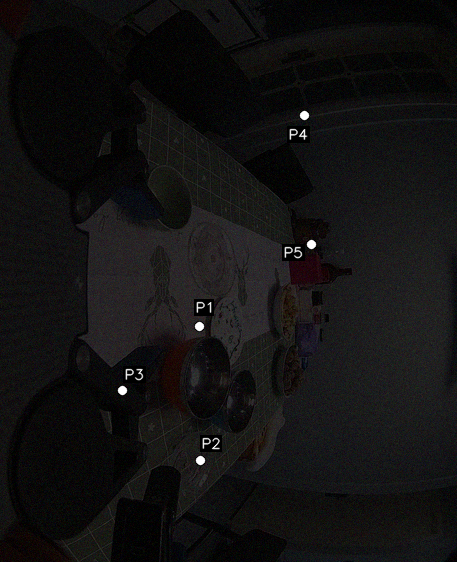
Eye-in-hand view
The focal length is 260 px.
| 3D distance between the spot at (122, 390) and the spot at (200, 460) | 47.4 cm |
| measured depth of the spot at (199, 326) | 47.7 cm |
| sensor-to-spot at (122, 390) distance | 7.9 cm |
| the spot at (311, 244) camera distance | 121.0 cm |
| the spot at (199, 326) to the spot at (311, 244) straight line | 91.2 cm |
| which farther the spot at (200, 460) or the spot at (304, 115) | the spot at (304, 115) |
